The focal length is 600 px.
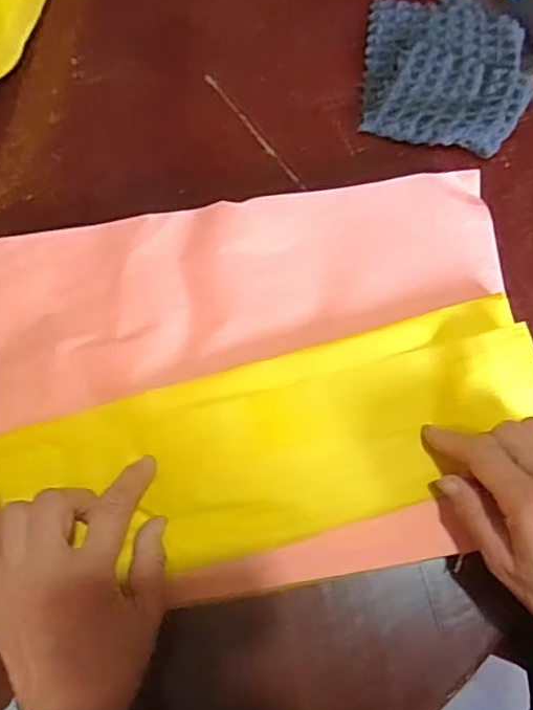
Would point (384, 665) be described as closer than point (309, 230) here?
Yes

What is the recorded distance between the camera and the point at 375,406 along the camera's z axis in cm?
39.1

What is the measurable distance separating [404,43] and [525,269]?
0.665ft

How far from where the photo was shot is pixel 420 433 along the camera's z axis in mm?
392

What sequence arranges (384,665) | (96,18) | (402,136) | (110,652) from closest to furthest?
1. (110,652)
2. (384,665)
3. (402,136)
4. (96,18)

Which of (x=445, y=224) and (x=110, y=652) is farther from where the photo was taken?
(x=445, y=224)

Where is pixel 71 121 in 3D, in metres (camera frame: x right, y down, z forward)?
(-0.150, -0.176, 0.513)

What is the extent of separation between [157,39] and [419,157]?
0.754ft

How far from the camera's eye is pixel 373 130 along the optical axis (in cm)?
48.7

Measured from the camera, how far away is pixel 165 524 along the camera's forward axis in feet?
1.242

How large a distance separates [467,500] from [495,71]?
1.106ft

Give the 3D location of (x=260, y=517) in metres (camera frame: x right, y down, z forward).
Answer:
(-0.004, 0.104, 0.374)

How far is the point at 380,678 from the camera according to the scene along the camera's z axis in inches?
14.61

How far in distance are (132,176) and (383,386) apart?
0.261 meters

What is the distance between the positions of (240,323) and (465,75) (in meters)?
0.264

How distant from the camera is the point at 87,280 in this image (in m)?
0.439

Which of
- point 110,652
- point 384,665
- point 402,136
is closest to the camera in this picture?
point 110,652

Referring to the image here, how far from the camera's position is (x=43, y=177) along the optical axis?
501 millimetres

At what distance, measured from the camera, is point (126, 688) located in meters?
0.313

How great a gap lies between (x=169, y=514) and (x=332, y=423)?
4.75 inches

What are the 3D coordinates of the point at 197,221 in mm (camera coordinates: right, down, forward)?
(-47, -90, 445)

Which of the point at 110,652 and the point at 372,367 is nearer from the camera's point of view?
the point at 110,652

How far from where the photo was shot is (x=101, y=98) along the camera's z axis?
1.694 ft
